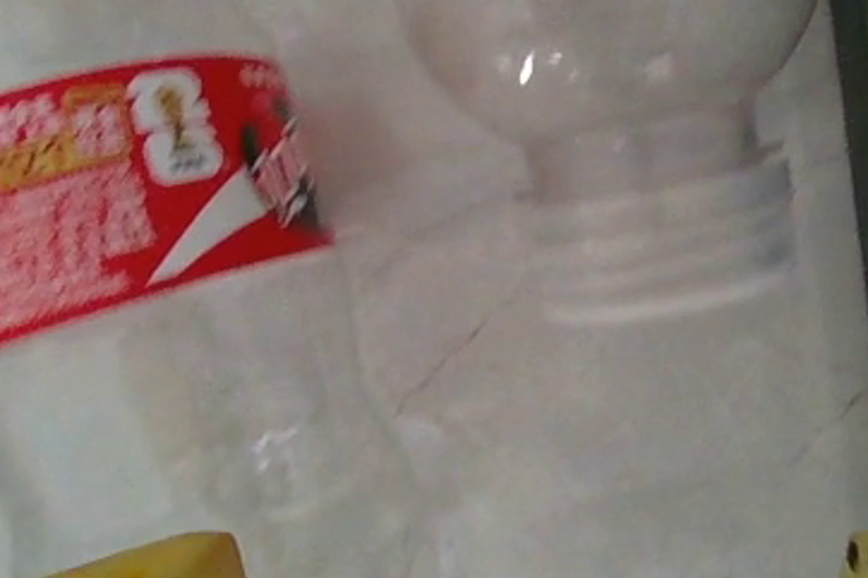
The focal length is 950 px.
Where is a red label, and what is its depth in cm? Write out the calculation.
Position in the image: (75, 197)
Edges: (67, 77), (136, 299)
Span in the image = sqrt((136 - 67)^2 + (299 - 77)^2) = 232 px
Physical span ≈ 3.1 cm
Distance = focal length * physical span / span in the image = 950 * 3.1 / 232 = 12.7 cm
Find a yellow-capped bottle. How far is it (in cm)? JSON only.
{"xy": [82, 125], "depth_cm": 12.3}
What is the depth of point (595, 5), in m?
0.128
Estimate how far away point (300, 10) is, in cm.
17.8
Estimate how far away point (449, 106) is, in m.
0.176
